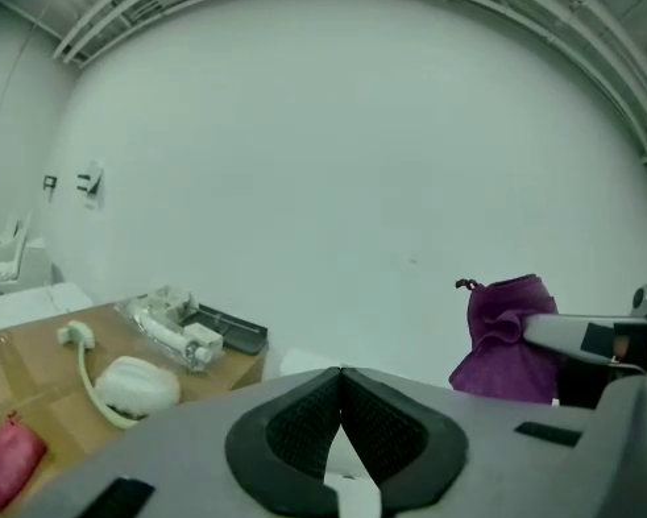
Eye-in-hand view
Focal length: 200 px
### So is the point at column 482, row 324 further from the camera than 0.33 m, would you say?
No.

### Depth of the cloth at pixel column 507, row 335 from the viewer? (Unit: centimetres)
12.3 cm.

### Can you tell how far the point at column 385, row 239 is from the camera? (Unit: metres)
0.614 m.

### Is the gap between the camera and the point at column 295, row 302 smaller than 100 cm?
Yes.

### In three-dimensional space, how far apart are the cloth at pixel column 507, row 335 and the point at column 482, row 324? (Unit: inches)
1.0 in.

